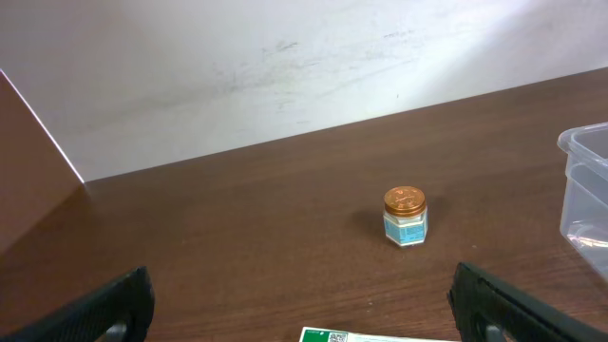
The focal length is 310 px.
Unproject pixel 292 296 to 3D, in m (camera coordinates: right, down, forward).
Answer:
(-0.013, 0.121, 0.299)

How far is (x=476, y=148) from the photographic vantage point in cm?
44.4

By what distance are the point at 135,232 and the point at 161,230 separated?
4.6 centimetres

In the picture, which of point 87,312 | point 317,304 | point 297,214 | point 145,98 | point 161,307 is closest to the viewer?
point 87,312

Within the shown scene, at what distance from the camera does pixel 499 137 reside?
1.491 feet

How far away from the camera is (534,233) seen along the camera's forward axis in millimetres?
297

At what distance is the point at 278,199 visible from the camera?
450 millimetres

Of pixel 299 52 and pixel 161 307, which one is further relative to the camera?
pixel 299 52

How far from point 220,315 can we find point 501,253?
0.274 m

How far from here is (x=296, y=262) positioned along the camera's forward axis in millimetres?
336

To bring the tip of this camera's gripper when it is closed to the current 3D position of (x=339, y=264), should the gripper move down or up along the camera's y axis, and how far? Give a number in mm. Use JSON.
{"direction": "down", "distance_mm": 62}

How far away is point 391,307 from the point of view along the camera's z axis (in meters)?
0.266

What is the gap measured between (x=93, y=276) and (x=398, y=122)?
535 millimetres

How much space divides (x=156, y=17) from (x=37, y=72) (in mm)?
258

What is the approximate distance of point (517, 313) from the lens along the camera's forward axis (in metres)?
0.067

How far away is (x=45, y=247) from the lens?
0.483 meters

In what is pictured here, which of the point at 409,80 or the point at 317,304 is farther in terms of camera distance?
the point at 409,80

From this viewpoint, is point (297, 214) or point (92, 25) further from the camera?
point (92, 25)

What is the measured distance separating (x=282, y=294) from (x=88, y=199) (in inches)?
19.76

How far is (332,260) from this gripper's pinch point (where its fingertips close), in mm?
241

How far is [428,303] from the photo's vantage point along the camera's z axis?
0.856ft

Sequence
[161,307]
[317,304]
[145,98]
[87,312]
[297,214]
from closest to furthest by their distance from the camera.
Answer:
[87,312] < [317,304] < [161,307] < [297,214] < [145,98]

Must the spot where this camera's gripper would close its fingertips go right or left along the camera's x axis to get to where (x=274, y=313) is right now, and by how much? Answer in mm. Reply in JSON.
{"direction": "left", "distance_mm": 28}

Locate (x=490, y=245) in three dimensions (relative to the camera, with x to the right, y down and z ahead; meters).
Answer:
(0.180, 0.071, 0.297)

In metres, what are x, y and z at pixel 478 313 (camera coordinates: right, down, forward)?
(0.046, 0.038, 0.081)

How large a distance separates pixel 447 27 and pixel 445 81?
0.096 m

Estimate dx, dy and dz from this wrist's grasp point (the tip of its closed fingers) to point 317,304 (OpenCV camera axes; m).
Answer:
(0.013, 0.089, 0.191)
